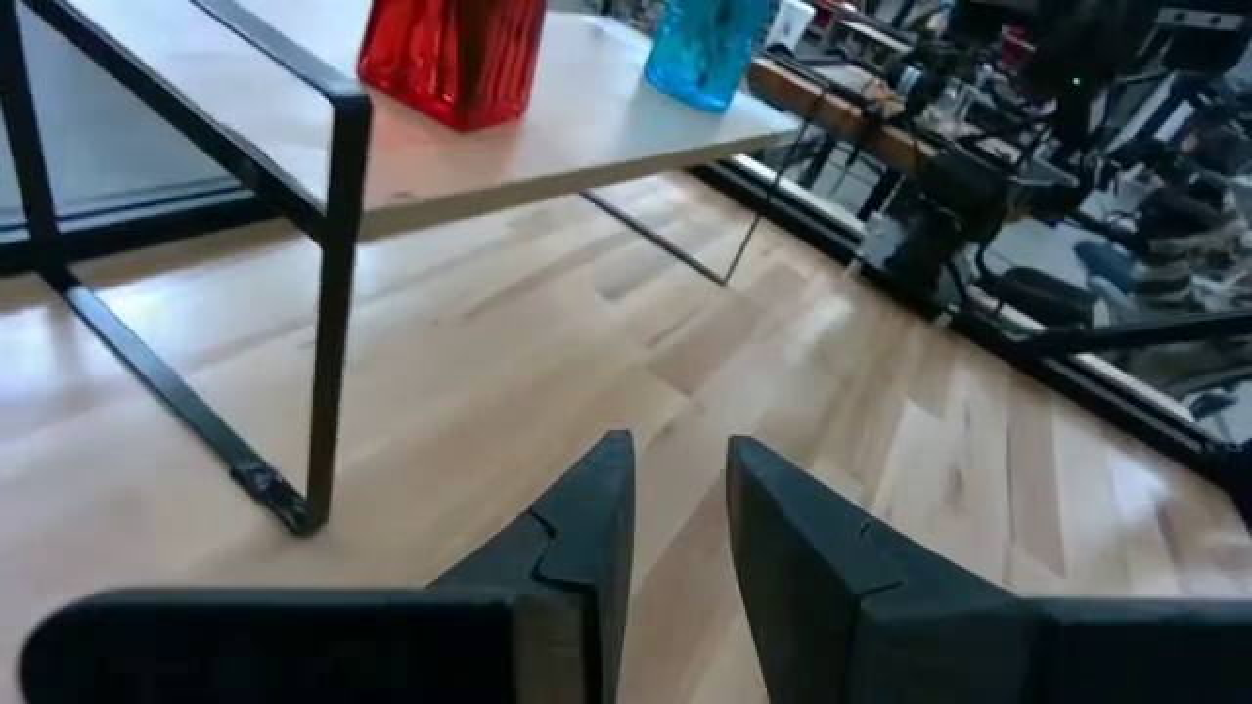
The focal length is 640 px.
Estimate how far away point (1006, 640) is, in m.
0.040
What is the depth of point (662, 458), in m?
0.364
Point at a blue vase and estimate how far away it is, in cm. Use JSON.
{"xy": [711, 75], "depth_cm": 40.6}
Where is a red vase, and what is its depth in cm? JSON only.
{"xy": [450, 49], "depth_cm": 23.3}
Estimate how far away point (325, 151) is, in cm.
19.6
